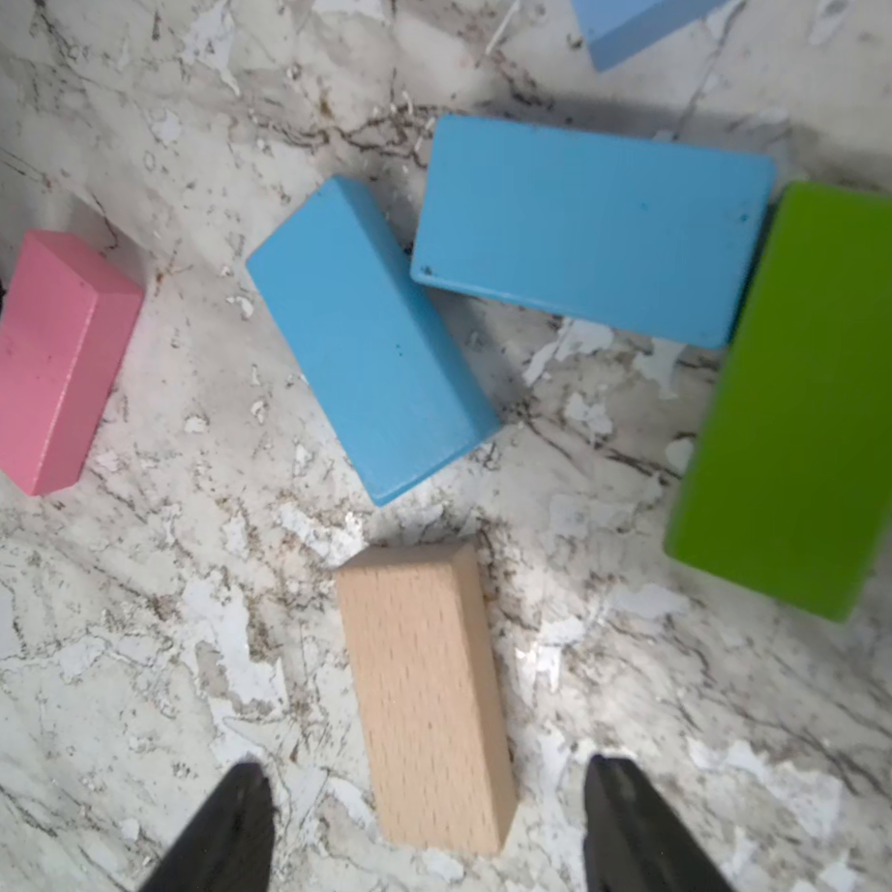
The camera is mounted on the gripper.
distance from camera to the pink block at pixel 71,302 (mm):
160
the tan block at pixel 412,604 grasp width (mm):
31
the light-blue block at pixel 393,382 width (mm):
30
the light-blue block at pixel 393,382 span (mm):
57
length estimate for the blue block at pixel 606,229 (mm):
57
